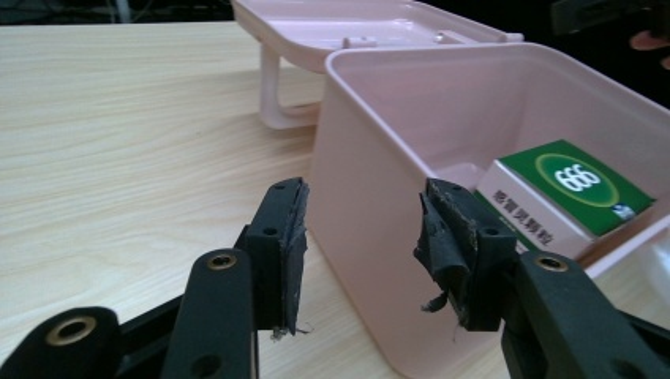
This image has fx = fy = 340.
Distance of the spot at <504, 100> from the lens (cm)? 29.0cm
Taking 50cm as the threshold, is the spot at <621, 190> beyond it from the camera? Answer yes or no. no
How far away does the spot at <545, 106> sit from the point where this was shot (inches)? 11.1in
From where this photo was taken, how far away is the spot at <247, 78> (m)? 0.394m
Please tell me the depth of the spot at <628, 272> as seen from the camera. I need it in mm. 290mm
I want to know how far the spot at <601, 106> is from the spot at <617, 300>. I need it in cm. 15.2cm
